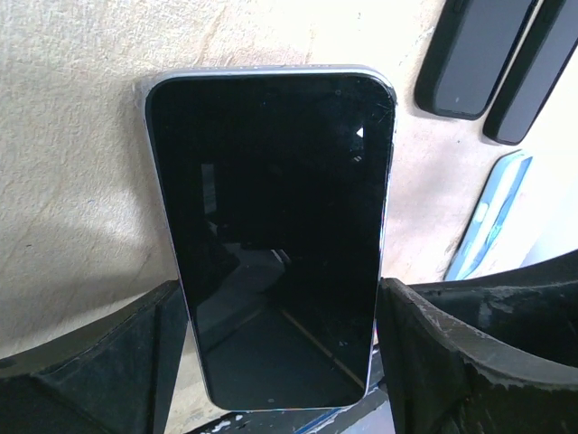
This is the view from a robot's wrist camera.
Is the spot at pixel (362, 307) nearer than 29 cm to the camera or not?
Yep
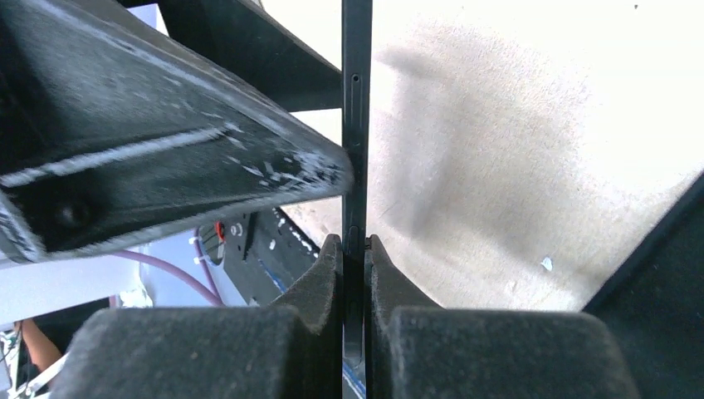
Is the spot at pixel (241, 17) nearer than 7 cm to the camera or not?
Nope
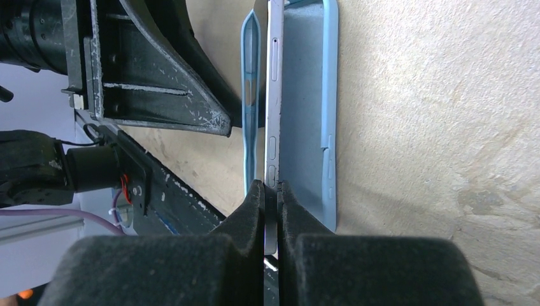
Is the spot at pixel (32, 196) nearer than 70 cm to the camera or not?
Yep
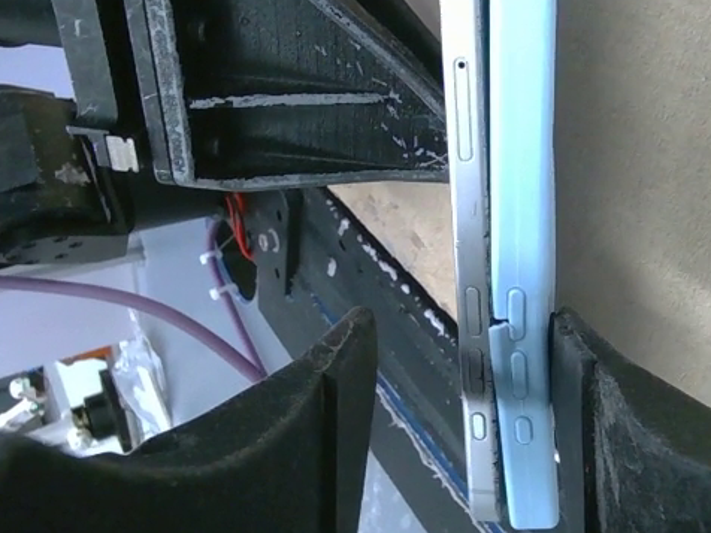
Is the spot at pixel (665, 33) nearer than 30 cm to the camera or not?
Yep
